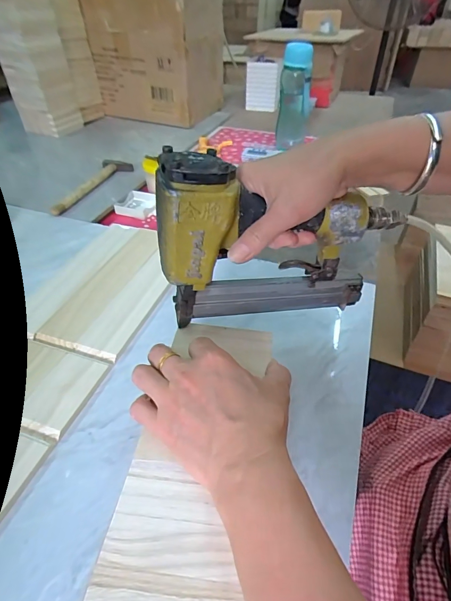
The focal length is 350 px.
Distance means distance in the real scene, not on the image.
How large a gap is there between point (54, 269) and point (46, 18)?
79.3 cm

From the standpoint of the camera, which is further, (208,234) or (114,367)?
(114,367)

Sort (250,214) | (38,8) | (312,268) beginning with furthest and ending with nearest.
(38,8) → (312,268) → (250,214)

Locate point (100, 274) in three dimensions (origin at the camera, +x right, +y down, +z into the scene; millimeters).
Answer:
(-190, -39, 530)

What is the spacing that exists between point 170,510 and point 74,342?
25.1 cm

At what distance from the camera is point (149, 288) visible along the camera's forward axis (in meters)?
0.50

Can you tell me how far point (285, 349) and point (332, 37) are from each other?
1.29 m

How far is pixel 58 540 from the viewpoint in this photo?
28.1 centimetres

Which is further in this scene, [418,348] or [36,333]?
[418,348]

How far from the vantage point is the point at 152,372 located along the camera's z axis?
287mm

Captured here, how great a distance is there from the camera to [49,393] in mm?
372

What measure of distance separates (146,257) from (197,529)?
399 mm

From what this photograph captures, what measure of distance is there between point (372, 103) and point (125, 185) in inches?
44.17

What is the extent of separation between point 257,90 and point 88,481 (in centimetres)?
131.4

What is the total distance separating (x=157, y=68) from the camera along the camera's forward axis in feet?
3.22

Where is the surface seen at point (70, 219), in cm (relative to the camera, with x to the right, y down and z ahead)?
(-29.2, -15.3, 65.6)

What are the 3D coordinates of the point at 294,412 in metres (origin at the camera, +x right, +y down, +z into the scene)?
(0.074, 0.119, 0.368)

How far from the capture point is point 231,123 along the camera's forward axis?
1.13m

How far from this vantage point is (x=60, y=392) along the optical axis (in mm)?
373

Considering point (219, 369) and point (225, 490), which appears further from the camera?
point (219, 369)

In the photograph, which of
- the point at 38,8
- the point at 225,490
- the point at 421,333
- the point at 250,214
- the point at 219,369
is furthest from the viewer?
the point at 38,8

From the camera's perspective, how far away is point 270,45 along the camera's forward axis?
3.951ft

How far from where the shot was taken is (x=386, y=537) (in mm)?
302
